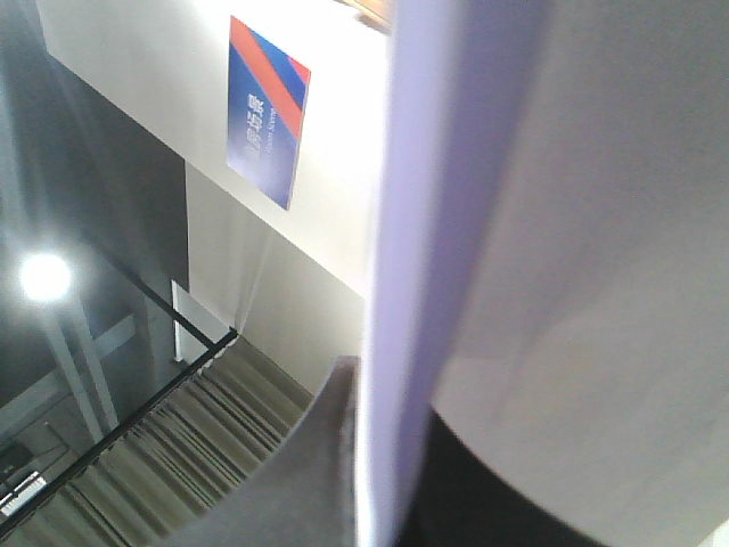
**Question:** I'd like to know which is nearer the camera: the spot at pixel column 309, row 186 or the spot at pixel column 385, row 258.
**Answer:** Looks like the spot at pixel column 385, row 258.

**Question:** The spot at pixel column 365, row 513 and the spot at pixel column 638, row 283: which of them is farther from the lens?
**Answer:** The spot at pixel column 638, row 283 is farther.

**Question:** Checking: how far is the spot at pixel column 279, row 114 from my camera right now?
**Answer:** Depth: 1674 mm.

